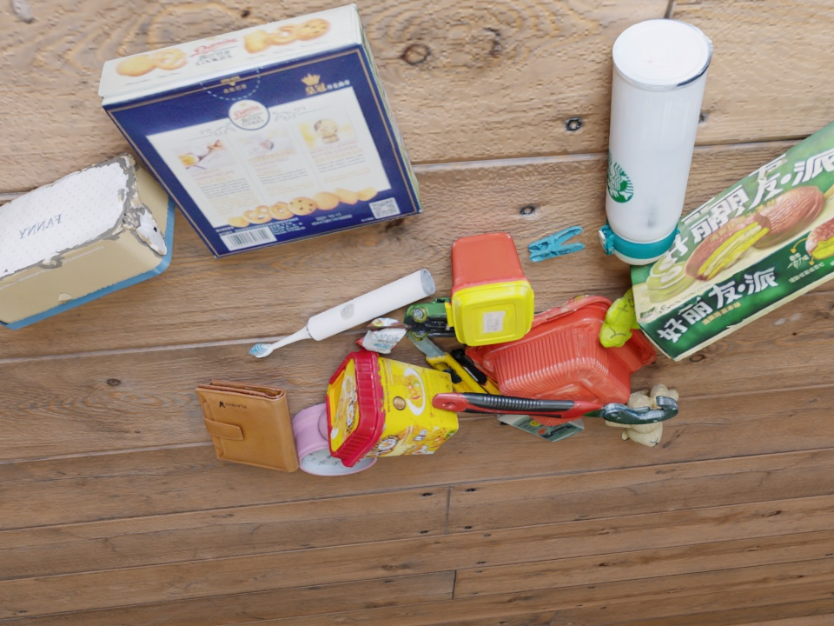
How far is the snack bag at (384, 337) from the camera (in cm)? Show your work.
Edges: (394, 319), (371, 351)
Physical size parallel to the image plane ≈ 4.1 cm
Size in the image = √((394 - 371)² + (351 - 319)²) = 39 px
Focal length ≈ 800 px
Distance = focal length · physical size / size in the image = 800 · 4.1 / 39 = 84.1 cm
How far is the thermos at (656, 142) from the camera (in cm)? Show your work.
Edges: (667, 18), (622, 261)
Physical size parallel to the image plane ≈ 19.8 cm
Size in the image = √((667 - 622)² + (261 - 18)²) = 247 px
Distance = focal length · physical size / size in the image = 800 · 19.8 / 247 = 64.1 cm
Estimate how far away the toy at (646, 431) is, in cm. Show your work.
Edges: (674, 388), (625, 440)
Physical size parallel to the image plane ≈ 9.3 cm
Size in the image = √((674 - 625)² + (440 - 388)²) = 71 px
Distance = focal length · physical size / size in the image = 800 · 9.3 / 71 = 104.8 cm
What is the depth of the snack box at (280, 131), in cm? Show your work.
Edges: (133, 151), (385, 92)
Physical size parallel to the image plane ≈ 19.2 cm
Size in the image = √((385 - 133)² + (151 - 92)²) = 259 px
Distance = focal length · physical size / size in the image = 800 · 19.2 / 259 = 59.3 cm
